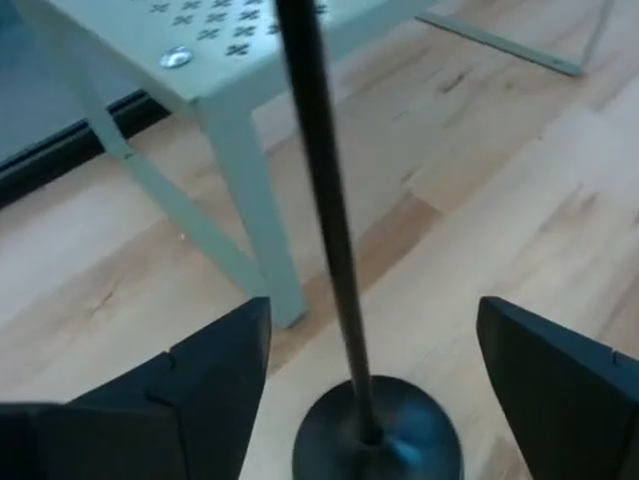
Which has more distance from the camera: pixel (497,161) or pixel (303,318)?
Answer:
pixel (497,161)
Depth to pixel (561,279), please. In cm, please. Just the number.
Answer:
22.7
By what amount is pixel (604,237) deeper than pixel (553,364)? In cm, please. Just the number.
Answer:
16.8
